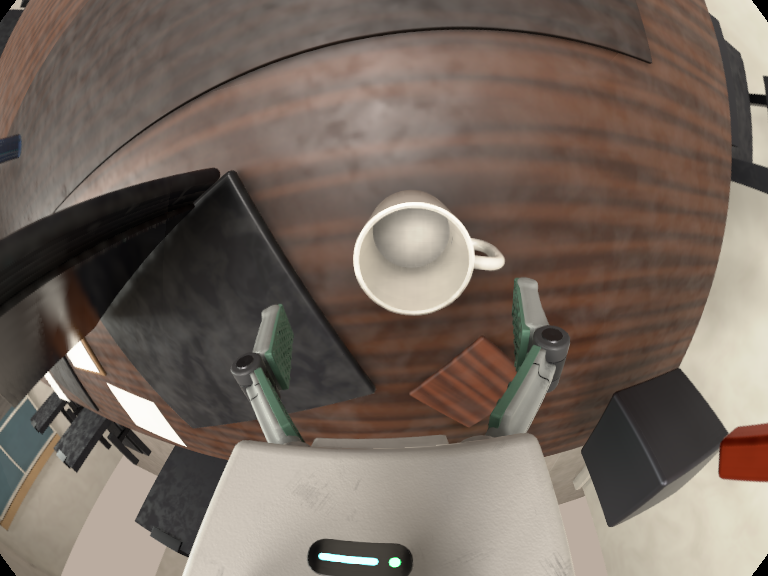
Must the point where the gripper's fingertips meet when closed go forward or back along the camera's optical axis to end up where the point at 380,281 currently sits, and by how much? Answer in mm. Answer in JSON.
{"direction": "forward", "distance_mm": 88}

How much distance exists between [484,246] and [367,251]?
0.109m

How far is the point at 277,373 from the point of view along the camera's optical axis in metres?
0.123

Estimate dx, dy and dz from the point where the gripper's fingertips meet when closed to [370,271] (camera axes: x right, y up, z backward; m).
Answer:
(-0.019, 0.027, -0.081)

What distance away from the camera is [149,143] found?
9.55 inches

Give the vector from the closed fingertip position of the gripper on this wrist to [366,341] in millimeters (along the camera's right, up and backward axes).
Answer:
(-30, -55, -196)

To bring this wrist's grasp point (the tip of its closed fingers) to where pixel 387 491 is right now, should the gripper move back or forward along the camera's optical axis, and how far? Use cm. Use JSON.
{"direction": "back", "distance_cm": 11.2}

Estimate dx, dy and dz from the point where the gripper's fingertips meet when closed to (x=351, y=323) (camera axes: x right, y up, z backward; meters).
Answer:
(-0.047, -0.031, -0.184)

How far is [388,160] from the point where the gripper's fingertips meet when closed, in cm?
16.7

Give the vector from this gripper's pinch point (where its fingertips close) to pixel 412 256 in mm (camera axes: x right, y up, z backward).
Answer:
(22, 46, -134)

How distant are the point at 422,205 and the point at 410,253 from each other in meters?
0.108

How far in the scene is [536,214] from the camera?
265 millimetres

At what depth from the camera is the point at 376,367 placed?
37.3 cm

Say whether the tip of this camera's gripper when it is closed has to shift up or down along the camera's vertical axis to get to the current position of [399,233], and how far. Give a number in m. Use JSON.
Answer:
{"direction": "up", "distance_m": 0.068}

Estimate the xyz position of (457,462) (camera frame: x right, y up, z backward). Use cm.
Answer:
(1.5, -3.6, -4.9)

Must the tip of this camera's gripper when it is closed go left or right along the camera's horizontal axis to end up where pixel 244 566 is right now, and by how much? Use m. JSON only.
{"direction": "left", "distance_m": 0.034}

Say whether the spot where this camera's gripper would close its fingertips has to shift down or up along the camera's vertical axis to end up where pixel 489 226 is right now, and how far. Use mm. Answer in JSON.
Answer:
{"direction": "up", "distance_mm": 77}

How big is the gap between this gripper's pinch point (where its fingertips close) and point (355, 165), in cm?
17.0

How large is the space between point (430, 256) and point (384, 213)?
4.49 inches

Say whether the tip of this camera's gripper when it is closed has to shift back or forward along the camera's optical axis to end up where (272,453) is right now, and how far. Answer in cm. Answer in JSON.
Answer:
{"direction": "back", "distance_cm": 10.1}
